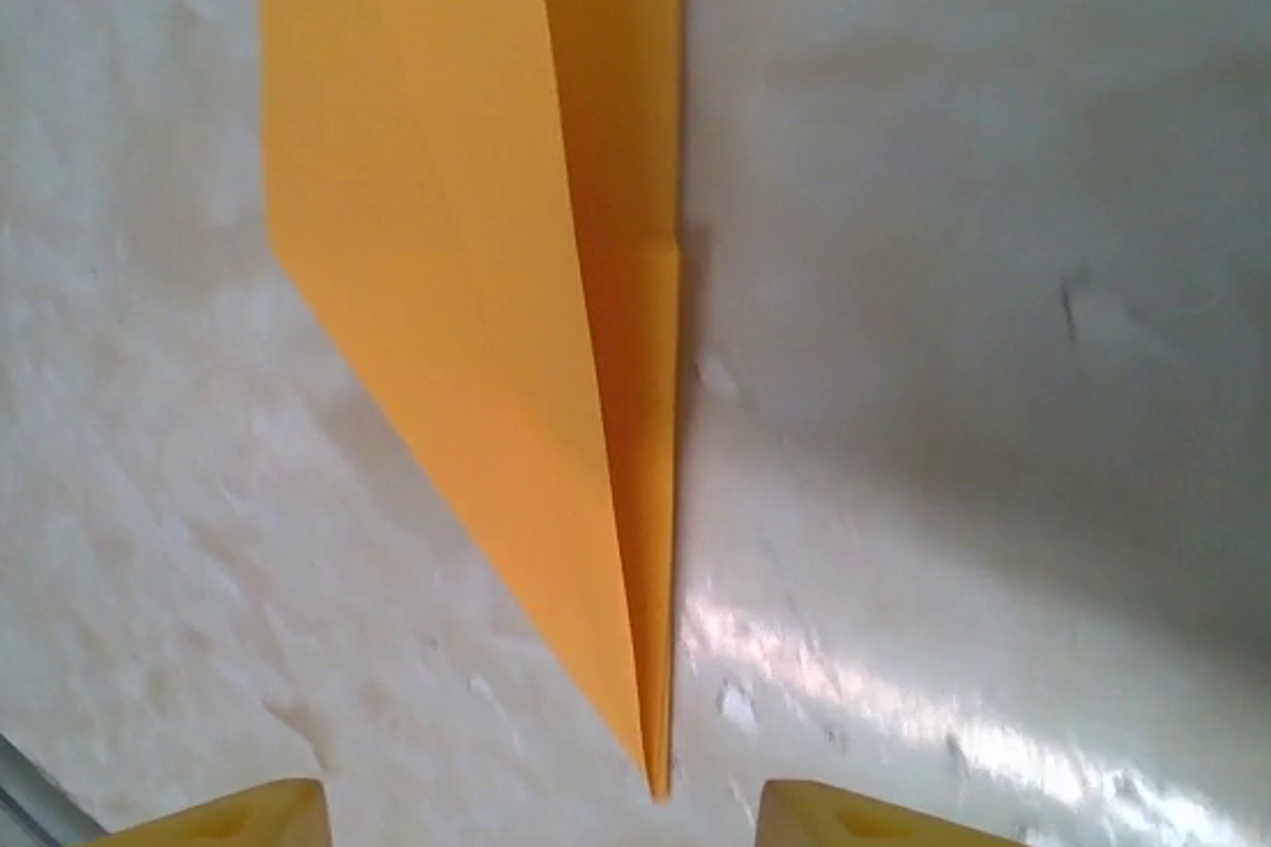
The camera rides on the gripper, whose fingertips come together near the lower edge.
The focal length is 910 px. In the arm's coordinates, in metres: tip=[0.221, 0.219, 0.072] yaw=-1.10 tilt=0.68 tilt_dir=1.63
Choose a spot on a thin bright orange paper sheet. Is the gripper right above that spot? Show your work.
Thin bright orange paper sheet: pixel (475, 77)
Going straight down, the gripper lands at: (779, 644)
Offset right in the picture ≈ -0.058 m
Offset up in the picture ≈ 0.091 m
Picture right, in the arm's axes = (cos(yaw), sin(yaw)) = (cos(-1.10), sin(-1.10)) = (0.454, -0.891)
Picture up, in the arm's axes = (-sin(yaw), cos(yaw)) = (0.891, 0.454)
Move = offset right × picture right + offset up × picture up = -0.058 × (0.454, -0.891) + 0.091 × (0.891, 0.454) = (0.055, 0.093) m
New position = tip + move = (0.221, 0.219) + (0.055, 0.093) = (0.276, 0.312) m
Length of the move = √(0.055² + 0.093²) = 0.108 m
Lined up (within 0.02 m)? 0.108 ≥ 0.02, so no
